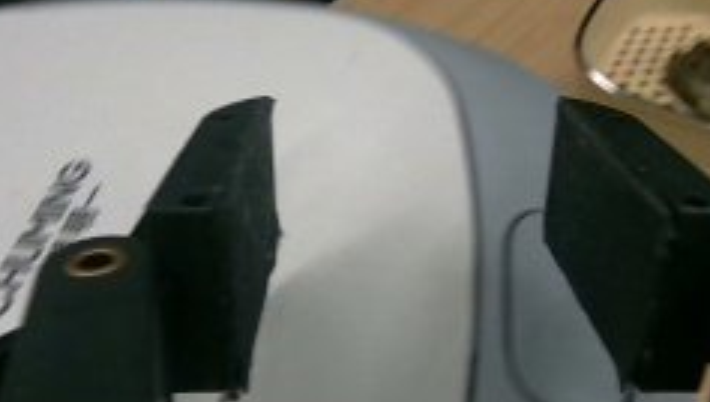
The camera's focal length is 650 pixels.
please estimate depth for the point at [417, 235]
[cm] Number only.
12.6
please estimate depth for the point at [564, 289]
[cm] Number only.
10.9
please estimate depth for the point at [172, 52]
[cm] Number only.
16.9
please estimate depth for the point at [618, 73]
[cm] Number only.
37.9
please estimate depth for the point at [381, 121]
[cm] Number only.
14.7
